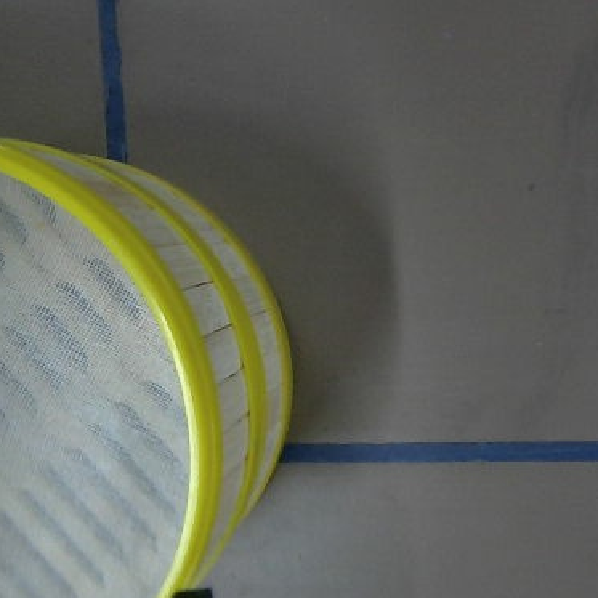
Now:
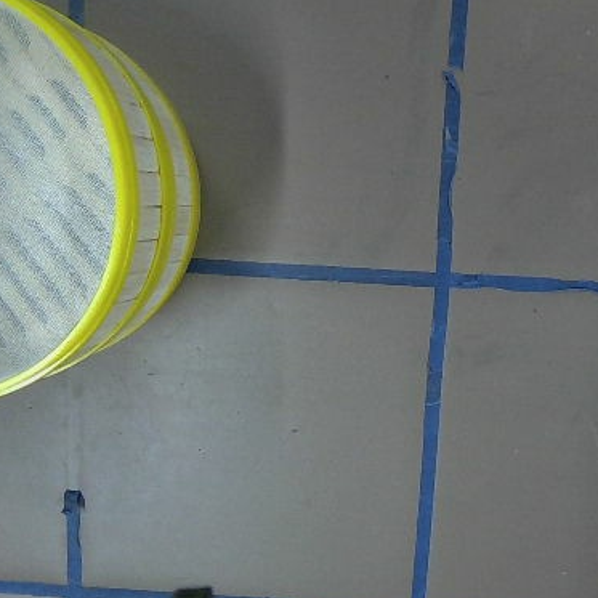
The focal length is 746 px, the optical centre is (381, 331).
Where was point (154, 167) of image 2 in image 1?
[236, 364]
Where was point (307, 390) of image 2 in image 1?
out of view
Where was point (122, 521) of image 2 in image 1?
out of view
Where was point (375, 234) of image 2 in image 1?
[528, 397]
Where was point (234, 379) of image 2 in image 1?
[352, 593]
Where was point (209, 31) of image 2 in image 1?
[289, 150]
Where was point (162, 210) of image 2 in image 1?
[250, 417]
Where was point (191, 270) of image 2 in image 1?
[284, 459]
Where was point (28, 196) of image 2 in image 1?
[69, 420]
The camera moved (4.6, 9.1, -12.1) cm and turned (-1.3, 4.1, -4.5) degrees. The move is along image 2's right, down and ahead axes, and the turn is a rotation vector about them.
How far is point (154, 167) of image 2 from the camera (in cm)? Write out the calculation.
In image 1: (236, 364)
Lens distortion: small
Corrected for the turn = (236, 364) rotated by (1.3, -4.1, 4.5) degrees = (178, 334)
Disparity in y = 334 − 167 = 167 px
Pixels from centre = 334 − 331 = 3 px
Depth = (focal length × move down − pixels from centre × move ahead) / disparity = (746 × 9.1 − 3 × (-12.1)) / 167 = (6788.6 − (-36.3)) / 167 = 6824.9 / 167 = 40.9 cm
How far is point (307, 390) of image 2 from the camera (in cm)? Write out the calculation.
In image 1: out of view, so can't triangulate
Depth ≈ 50.4 cm
